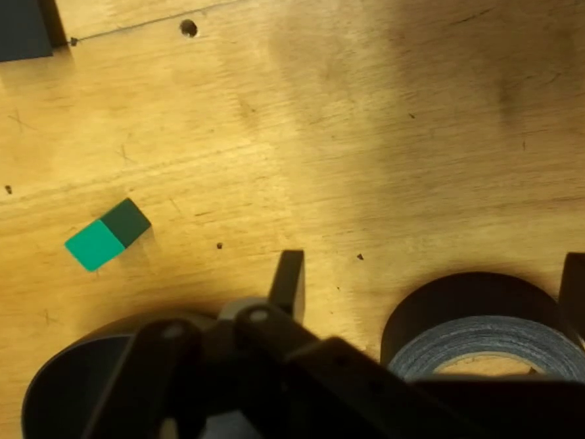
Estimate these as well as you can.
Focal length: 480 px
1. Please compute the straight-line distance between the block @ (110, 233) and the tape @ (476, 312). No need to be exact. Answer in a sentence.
The tape @ (476, 312) lies at a distance from the block @ (110, 233) of about 214 mm.
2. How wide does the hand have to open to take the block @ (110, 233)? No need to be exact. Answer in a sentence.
A gripper closing on the block @ (110, 233) needs an opening of about 23 mm.
